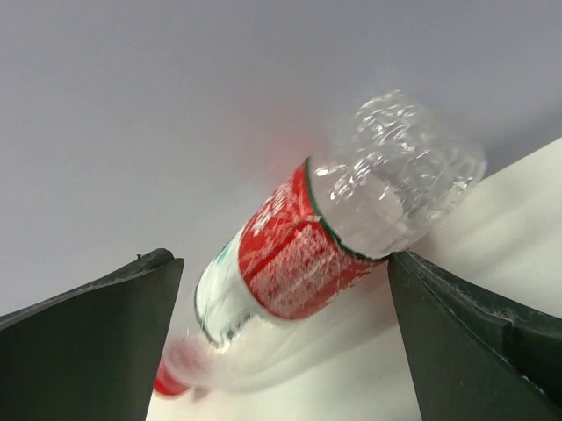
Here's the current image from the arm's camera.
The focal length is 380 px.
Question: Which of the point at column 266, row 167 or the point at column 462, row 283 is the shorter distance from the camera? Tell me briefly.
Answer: The point at column 462, row 283 is closest.

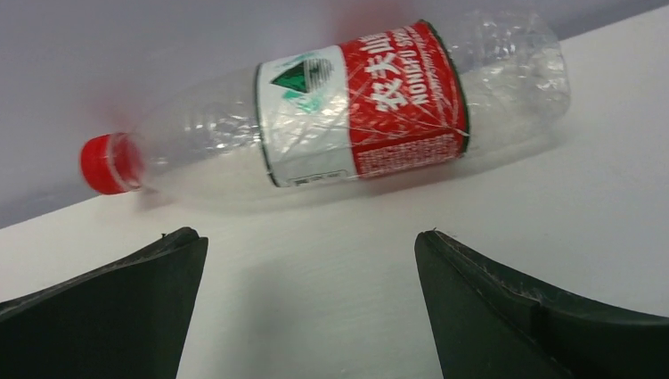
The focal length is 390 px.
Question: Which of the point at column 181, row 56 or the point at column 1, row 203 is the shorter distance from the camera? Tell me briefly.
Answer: The point at column 181, row 56 is closest.

